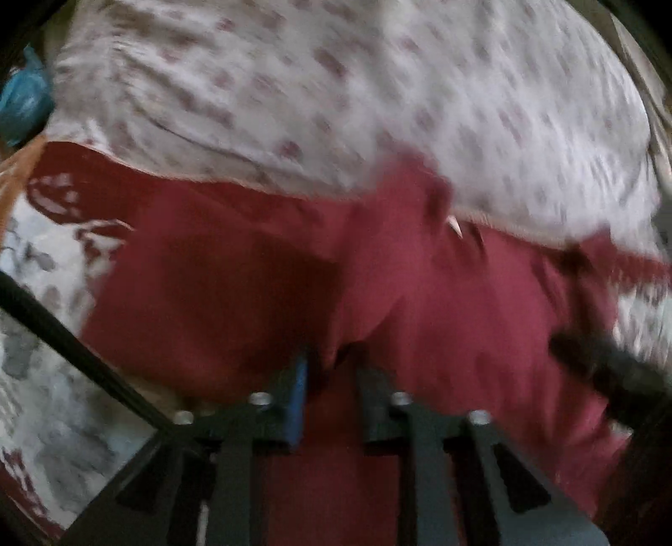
Q1. I'm wondering how far the point at (248,335) is from the point at (412,134). Answer in mm. Return JSON.
A1. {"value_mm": 282}

Q2. Check whether the distance from the camera to the point at (538,207) is below 600 mm. Return JSON.
A2. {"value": true}

Q3. At what distance from the camera does the point at (248,335) appear, in mm? Return JSON.
A3. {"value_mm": 139}

Q4. Tell me how far it is between the point at (489,202) and the point at (538,207). Answer in mm. Return JSON.
A4. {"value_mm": 99}

